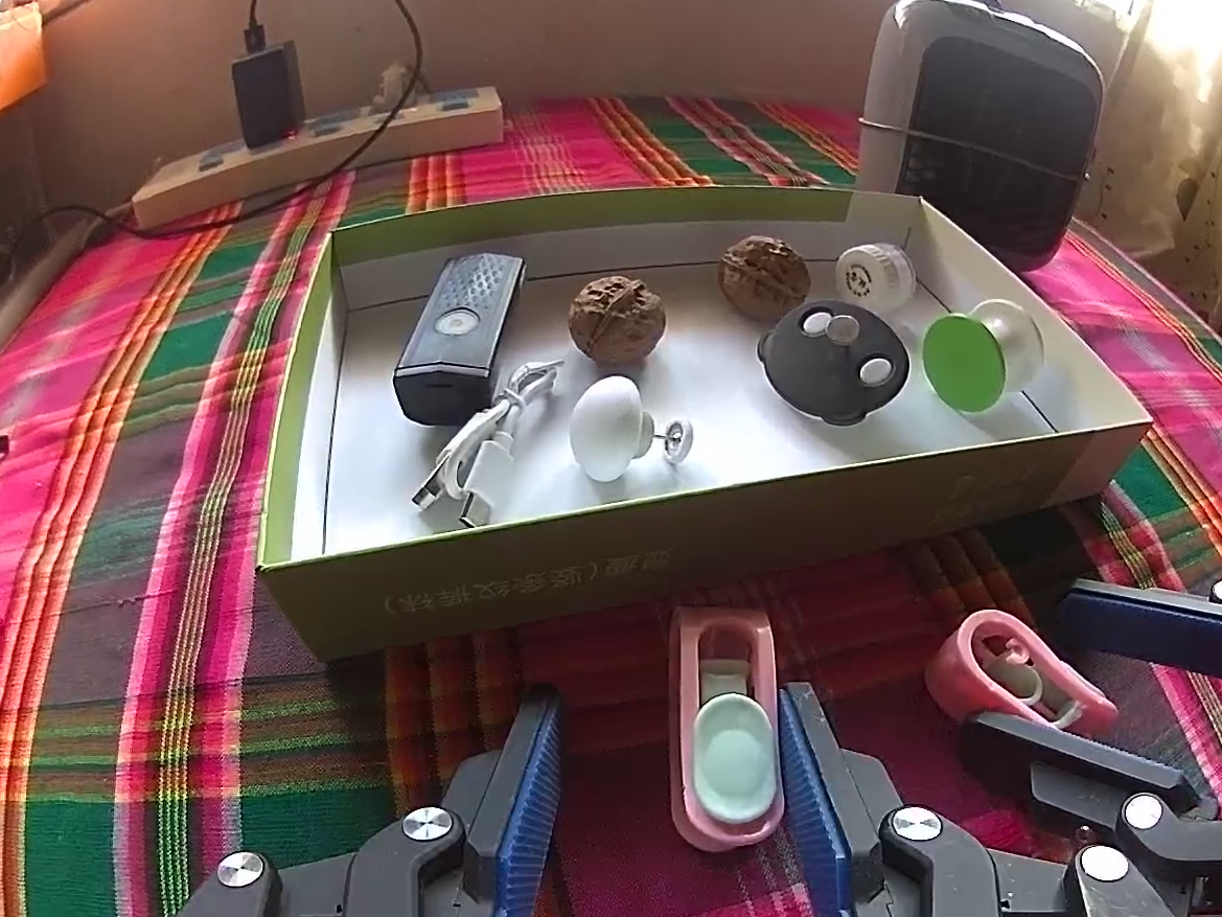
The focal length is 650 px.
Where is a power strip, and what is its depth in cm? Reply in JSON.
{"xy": [325, 157], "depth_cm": 30.1}
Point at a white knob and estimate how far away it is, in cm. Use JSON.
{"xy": [609, 426], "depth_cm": 15.0}
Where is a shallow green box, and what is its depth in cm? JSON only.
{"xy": [670, 559], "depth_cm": 13.4}
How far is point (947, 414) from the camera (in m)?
0.199
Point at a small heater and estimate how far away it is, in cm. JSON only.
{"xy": [978, 131], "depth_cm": 22.1}
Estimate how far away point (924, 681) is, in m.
0.139
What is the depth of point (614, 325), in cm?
18.0
